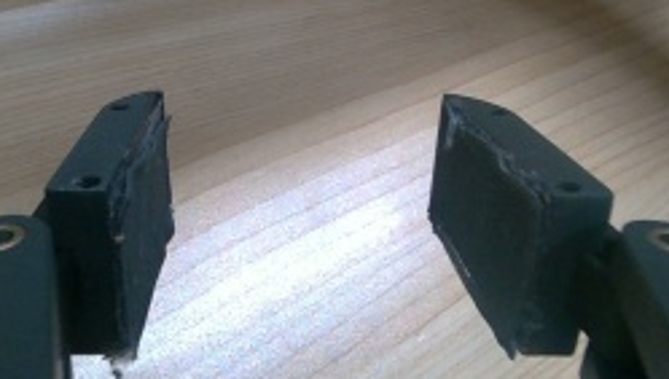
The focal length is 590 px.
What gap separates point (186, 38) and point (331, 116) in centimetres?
6.0

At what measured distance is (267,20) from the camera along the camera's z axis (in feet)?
0.730

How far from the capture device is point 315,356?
5.94 inches

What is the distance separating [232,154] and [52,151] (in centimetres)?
5.4

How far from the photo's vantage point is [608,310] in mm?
81

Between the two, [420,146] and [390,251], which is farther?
[420,146]

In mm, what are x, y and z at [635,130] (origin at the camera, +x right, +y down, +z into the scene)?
(118, -24, 243)

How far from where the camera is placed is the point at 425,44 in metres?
0.240

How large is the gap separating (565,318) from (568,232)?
14 mm

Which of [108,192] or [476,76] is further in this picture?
[476,76]

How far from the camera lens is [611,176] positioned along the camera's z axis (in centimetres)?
22.3

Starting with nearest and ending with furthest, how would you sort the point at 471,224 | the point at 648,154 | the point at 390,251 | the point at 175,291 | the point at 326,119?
the point at 471,224, the point at 175,291, the point at 390,251, the point at 326,119, the point at 648,154

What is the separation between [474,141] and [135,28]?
0.477 ft

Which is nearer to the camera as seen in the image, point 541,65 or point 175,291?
point 175,291

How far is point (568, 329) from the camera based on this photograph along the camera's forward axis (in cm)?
9.1

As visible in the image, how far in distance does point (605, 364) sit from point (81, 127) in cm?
14.8

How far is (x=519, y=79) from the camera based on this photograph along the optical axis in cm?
24.3

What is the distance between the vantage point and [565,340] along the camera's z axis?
0.092 m

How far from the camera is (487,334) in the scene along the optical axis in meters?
0.169

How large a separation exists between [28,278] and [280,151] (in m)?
0.126

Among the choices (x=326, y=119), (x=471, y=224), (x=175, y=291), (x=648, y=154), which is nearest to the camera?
(x=471, y=224)

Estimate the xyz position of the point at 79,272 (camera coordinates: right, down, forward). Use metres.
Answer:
(-0.035, 0.011, 0.077)

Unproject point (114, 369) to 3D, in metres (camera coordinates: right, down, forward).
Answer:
(-0.052, 0.042, 0.134)
